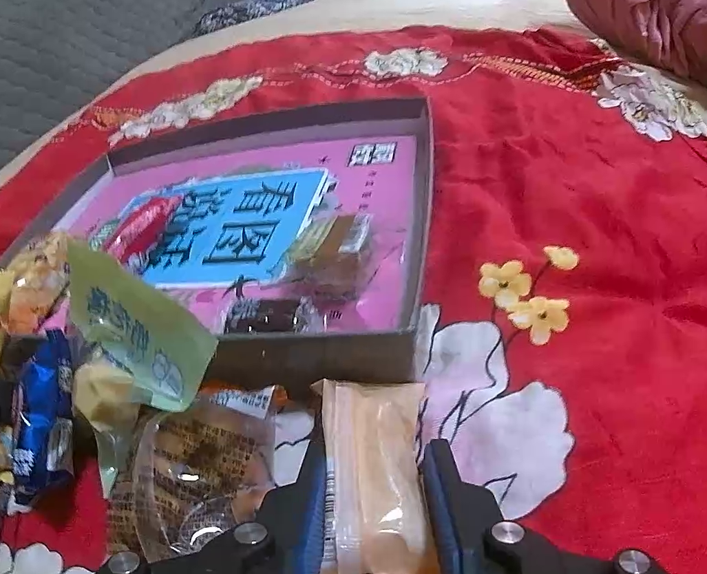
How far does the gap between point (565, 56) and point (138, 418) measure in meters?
0.494

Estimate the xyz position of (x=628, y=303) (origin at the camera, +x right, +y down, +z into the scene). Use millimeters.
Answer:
(127, 4, 168)

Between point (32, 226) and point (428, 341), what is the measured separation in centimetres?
32.1

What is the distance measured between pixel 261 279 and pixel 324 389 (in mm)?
93

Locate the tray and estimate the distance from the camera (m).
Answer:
[317,354], 0.137 m

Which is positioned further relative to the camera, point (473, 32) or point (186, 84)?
point (186, 84)

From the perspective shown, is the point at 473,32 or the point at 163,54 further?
the point at 163,54

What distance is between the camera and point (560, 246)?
0.188 meters

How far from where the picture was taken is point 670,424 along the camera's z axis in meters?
0.113

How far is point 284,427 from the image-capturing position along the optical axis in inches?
5.76

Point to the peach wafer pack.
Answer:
[376,468]

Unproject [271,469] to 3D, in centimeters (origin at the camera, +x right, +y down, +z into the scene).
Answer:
(-2.9, 6.2, 13.4)

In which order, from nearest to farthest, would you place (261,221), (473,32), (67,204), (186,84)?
(261,221)
(67,204)
(473,32)
(186,84)

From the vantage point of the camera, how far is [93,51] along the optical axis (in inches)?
30.48

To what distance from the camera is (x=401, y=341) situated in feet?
0.423

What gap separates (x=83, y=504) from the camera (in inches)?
5.21

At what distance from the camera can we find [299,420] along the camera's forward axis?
0.484 feet

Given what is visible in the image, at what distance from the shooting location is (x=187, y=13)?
1073mm

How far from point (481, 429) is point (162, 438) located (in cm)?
10.4
